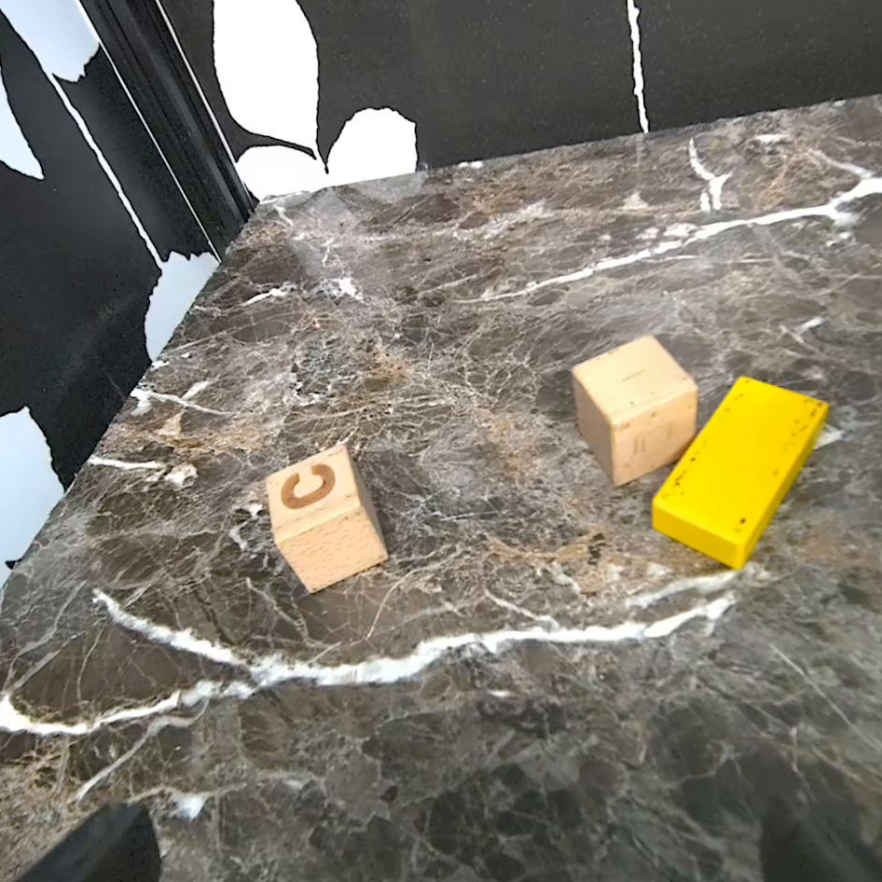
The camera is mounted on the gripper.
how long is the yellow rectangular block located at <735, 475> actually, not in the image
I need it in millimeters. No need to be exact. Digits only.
58
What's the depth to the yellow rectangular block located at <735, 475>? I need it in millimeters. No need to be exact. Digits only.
186
